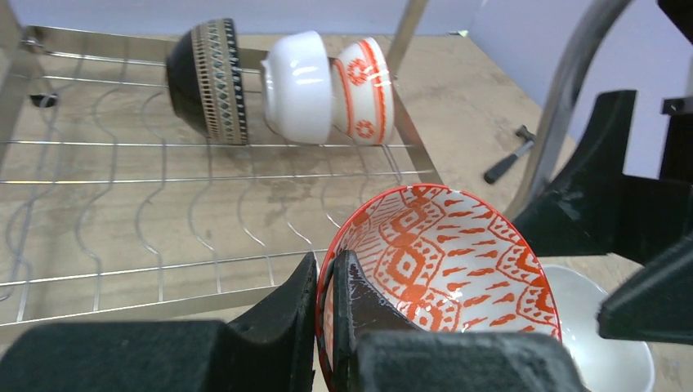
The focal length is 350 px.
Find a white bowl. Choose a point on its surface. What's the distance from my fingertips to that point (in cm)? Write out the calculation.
Where the fingertips would meet: pixel (333, 258), depth ≈ 14.8 cm
White bowl: pixel (297, 83), depth ≈ 30.8 cm
Ahead = object depth - fingertip depth = 30.8 - 14.8 = 16.0 cm
Right of the fingertips ≈ -4.0 cm
Down from the fingertips ≈ -12.7 cm
Straight-line distance = sqrt(ahead^2 + right^2 + down^2) = sqrt(16.0^2 + (-4.0)^2 + (-12.7)^2) = 20.8 cm
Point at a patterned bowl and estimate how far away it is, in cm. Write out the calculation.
Position in the image: (203, 65)
Edge pixels: (198, 25), (211, 137)
Size in the image = sqrt((211 - 198)^2 + (137 - 25)^2) = 113 px
Physical size ≈ 9.1 cm
Depth = focal length * physical size / size in the image = 350 * 9.1 / 113 = 28.2 cm
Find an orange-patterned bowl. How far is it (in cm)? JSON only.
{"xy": [449, 261], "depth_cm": 17.6}
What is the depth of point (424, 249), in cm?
17.6
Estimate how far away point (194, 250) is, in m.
0.314
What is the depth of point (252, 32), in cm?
57.2
